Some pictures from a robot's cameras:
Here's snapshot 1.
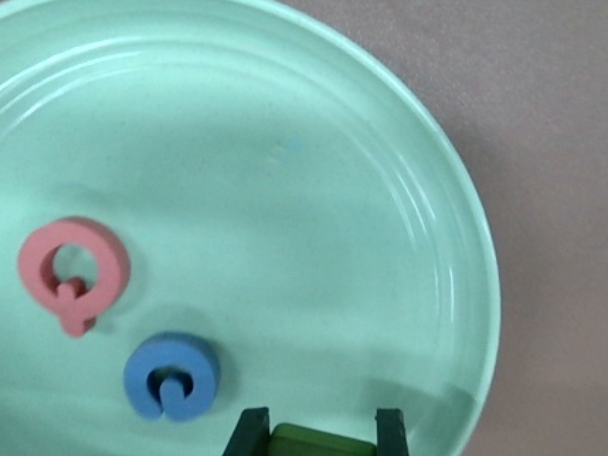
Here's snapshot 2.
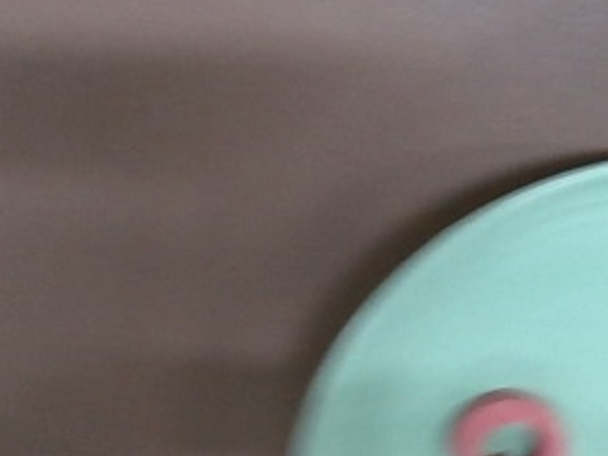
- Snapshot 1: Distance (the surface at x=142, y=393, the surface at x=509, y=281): 13.1 cm
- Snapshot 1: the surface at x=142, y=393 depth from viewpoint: 18.8 cm
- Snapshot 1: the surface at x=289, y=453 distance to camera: 15.1 cm
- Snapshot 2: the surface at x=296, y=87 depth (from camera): 23.9 cm
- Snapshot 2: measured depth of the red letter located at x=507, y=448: 25.6 cm
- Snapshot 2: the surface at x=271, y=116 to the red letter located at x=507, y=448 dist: 11.8 cm
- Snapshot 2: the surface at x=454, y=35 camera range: 23.5 cm
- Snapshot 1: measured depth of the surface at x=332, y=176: 17.5 cm
